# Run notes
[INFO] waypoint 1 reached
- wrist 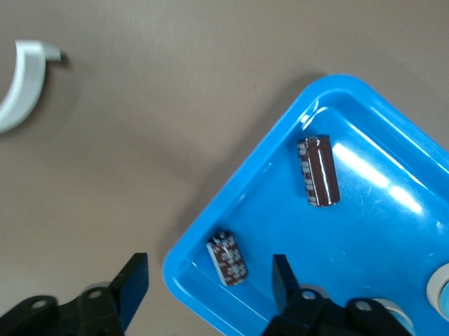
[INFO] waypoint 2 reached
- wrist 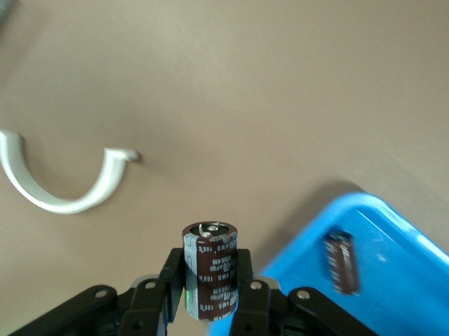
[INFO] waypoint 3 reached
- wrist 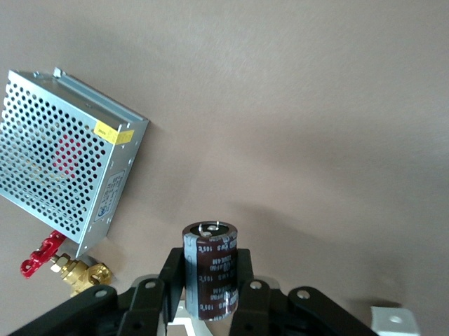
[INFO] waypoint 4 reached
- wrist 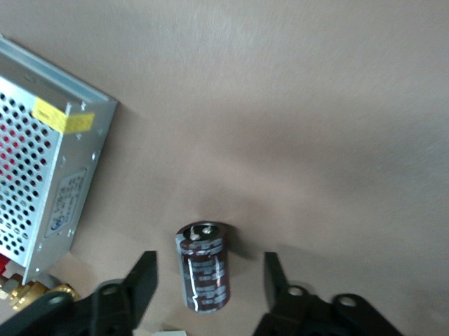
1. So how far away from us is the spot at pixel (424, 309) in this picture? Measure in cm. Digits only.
16
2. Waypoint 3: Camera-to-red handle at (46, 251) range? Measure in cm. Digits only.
24
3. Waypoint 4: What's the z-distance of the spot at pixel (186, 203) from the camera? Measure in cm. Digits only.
17
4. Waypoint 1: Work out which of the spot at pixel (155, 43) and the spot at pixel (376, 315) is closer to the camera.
spot at pixel (376, 315)
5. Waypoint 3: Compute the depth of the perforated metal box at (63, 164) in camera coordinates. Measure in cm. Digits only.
21
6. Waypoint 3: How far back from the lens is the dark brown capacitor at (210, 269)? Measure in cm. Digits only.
14
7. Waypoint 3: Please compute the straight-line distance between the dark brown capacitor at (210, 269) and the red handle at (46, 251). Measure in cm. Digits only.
19
